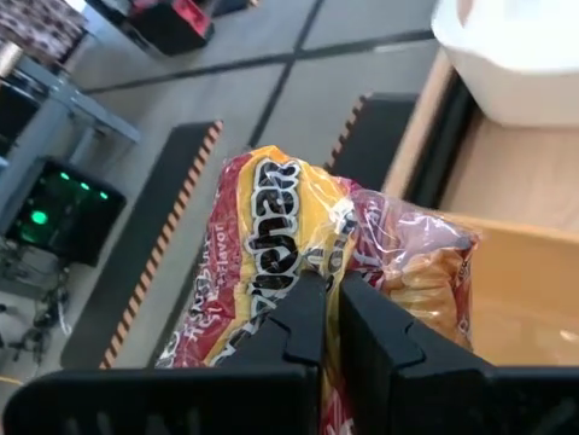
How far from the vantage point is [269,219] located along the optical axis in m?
0.112

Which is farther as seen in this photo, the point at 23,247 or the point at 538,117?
the point at 23,247

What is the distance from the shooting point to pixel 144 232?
7.020ft

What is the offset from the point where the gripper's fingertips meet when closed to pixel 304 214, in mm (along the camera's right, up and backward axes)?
(-7, 21, -2)

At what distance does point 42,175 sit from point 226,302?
2466mm

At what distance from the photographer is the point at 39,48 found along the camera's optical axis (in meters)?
4.035

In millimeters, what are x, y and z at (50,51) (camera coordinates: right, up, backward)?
(-2515, 1740, -4097)

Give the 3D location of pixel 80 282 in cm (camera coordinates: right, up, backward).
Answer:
(-126.6, -39.1, -235.4)

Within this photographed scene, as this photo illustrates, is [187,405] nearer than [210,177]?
Yes

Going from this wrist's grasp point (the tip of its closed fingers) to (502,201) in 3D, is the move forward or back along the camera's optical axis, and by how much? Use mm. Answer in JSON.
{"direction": "forward", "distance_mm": 118}

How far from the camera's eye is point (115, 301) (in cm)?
203.1

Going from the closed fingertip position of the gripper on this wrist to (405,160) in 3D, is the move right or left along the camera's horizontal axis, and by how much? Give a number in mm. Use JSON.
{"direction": "right", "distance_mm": 65}

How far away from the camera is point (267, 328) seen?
0.071m

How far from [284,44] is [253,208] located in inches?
84.12

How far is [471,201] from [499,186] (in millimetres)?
18

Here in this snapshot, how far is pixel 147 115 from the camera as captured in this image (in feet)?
9.027

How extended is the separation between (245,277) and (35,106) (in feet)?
8.707

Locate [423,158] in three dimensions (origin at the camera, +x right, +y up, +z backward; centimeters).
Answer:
(8.5, 3.7, -24.7)

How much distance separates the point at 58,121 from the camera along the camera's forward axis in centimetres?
229.4

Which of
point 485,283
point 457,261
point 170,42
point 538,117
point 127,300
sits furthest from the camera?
point 170,42

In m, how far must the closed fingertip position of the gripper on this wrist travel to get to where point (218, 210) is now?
0.040

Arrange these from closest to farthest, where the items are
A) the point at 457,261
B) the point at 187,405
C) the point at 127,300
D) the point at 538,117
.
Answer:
the point at 187,405
the point at 457,261
the point at 538,117
the point at 127,300

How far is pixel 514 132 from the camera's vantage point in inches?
9.43

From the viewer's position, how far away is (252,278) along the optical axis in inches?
4.24

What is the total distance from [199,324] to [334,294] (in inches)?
1.63

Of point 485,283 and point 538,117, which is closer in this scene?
point 485,283

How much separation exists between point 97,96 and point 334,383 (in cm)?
413.5
